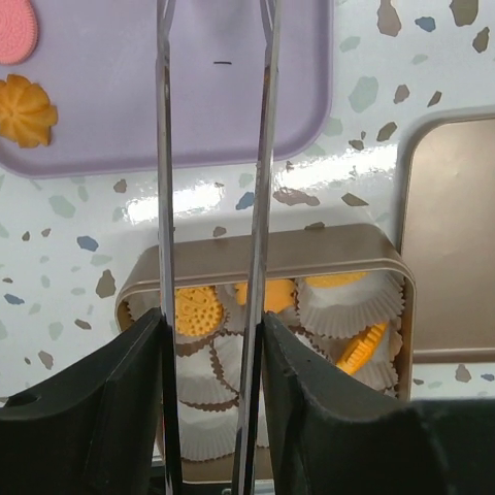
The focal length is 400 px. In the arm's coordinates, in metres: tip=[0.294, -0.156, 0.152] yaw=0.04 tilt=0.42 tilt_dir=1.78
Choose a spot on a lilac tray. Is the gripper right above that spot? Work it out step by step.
Lilac tray: pixel (91, 61)
Where the gripper would land: (235, 202)
Offset right in the picture ≈ -0.087 m
Offset up in the picture ≈ 0.088 m
Picture right, in the arm's axes = (cos(yaw), sin(yaw)) = (cos(0.04), sin(0.04)) = (0.999, 0.040)
Picture up, in the arm's axes = (-sin(yaw), cos(yaw)) = (-0.040, 0.999)
Move = offset right × picture right + offset up × picture up = -0.087 × (0.999, 0.040) + 0.088 × (-0.040, 0.999) = (-0.090, 0.084) m
Goal = tip + move = (0.294, -0.156) + (-0.090, 0.084) = (0.204, -0.072) m
Distance to move = √((-0.090)² + 0.084²) = 0.123 m
Lined up (within 0.02 m)? 0.123 ≥ 0.02, so no
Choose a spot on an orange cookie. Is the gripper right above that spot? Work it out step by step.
Orange cookie: pixel (23, 110)
Where the gripper would land: (235, 202)
Offset right in the picture ≈ -0.129 m
Offset up in the picture ≈ 0.060 m
Picture right, in the arm's axes = (cos(yaw), sin(yaw)) = (cos(0.04), sin(0.04)) = (0.999, 0.040)
Picture up, in the arm's axes = (-sin(yaw), cos(yaw)) = (-0.040, 0.999)
Move = offset right × picture right + offset up × picture up = -0.129 × (0.999, 0.040) + 0.060 × (-0.040, 0.999) = (-0.131, 0.055) m
Goal = tip + move = (0.294, -0.156) + (-0.131, 0.055) = (0.163, -0.101) m
Distance to move = √((-0.131)² + 0.055²) = 0.142 m
Lined up (within 0.02 m)? 0.142 ≥ 0.02, so no
